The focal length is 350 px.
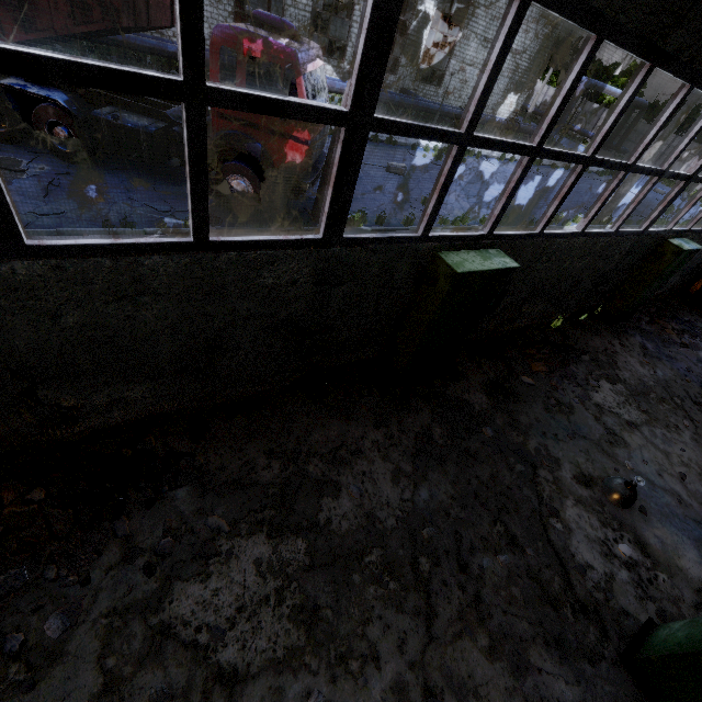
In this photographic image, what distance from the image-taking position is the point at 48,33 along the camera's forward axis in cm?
702

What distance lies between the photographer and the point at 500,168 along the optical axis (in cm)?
2148

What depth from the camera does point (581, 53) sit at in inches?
149

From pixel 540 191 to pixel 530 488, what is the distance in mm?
19921

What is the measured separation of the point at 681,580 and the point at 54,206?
13164 mm

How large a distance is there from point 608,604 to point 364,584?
329cm

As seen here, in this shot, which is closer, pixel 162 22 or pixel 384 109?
pixel 162 22

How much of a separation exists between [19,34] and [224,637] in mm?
11280

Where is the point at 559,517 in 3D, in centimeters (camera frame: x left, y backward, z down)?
(-315, -530, 251)

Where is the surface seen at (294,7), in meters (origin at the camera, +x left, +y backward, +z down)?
(3.29, -20.47, -20.05)

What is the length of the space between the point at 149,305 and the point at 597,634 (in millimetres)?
6353

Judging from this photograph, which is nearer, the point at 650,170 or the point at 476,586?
the point at 476,586

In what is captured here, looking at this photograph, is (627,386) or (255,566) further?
(627,386)

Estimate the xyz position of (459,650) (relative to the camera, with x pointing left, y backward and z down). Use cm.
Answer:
(-117, -381, 326)

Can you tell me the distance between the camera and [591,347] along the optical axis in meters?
9.05

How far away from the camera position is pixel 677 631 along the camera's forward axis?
406cm

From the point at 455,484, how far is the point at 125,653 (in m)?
4.21

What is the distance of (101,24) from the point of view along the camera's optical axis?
6.84m

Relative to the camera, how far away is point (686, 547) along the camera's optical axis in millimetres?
5488

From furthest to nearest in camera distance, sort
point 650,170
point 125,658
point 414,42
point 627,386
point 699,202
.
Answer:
point 699,202
point 414,42
point 627,386
point 650,170
point 125,658

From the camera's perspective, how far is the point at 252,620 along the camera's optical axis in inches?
140

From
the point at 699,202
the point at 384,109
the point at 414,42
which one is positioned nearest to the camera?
the point at 384,109

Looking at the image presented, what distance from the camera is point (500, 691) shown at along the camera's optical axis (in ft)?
12.0
